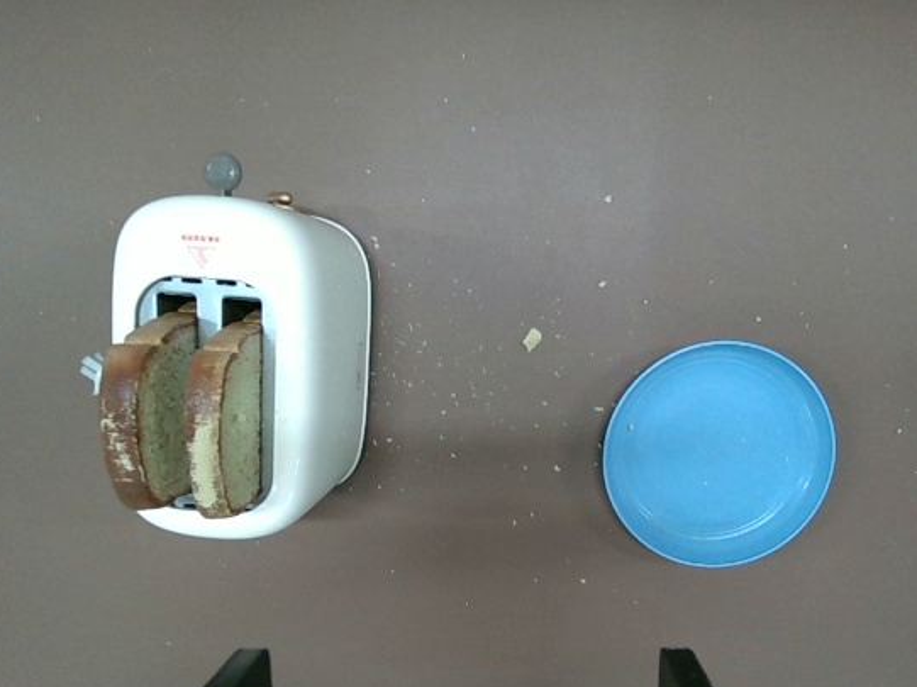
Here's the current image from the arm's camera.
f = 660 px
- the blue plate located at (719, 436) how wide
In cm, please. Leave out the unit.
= 19.7
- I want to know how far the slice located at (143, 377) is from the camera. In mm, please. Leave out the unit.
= 350
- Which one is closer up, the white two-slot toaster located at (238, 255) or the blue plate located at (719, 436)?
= white two-slot toaster
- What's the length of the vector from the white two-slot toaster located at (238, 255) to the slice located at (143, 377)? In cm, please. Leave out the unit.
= 9.7
